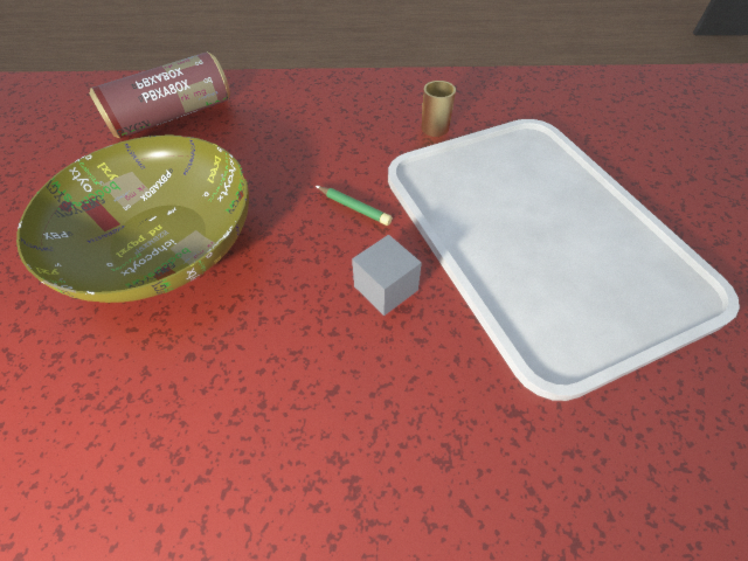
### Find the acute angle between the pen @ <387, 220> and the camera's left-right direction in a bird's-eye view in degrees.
34 deg

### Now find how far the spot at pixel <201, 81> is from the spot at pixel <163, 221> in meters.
0.177 metres

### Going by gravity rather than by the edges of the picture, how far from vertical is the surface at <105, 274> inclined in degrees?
68 deg

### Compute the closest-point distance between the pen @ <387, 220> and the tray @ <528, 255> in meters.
0.018 metres

